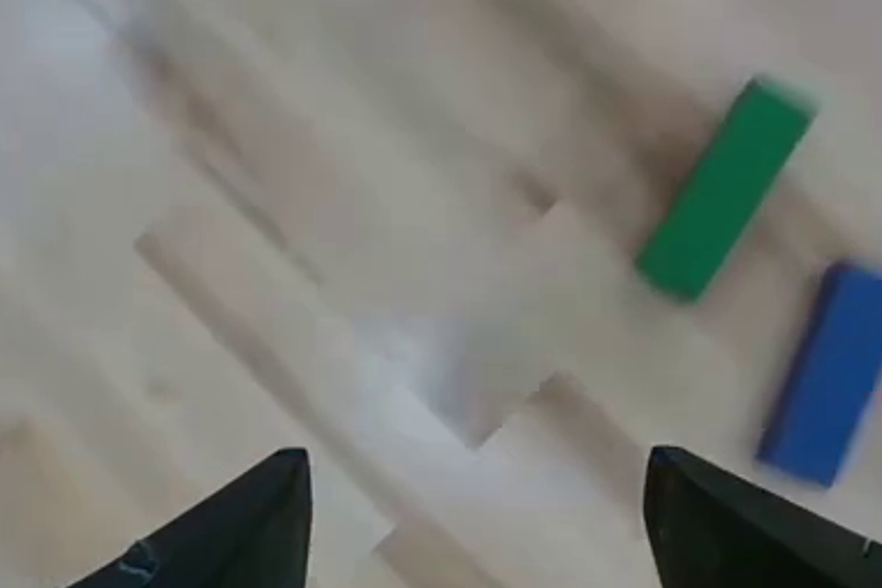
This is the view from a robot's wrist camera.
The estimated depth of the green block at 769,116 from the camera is 24.7 centimeters.
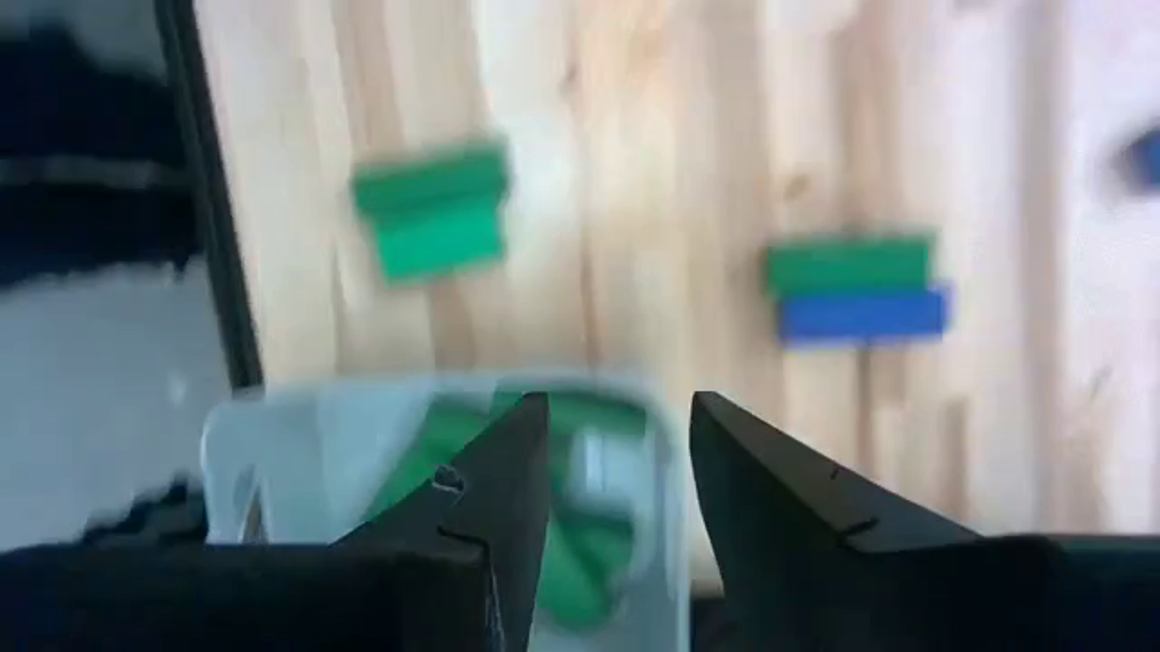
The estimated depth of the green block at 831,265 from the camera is 27.0 centimeters.
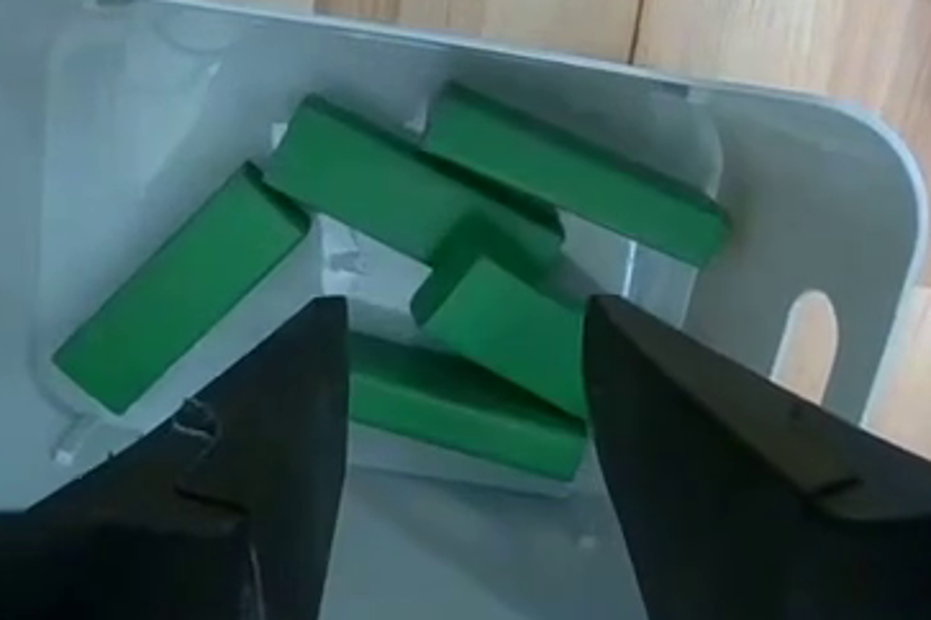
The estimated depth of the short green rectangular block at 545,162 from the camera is 20.1 centimeters.
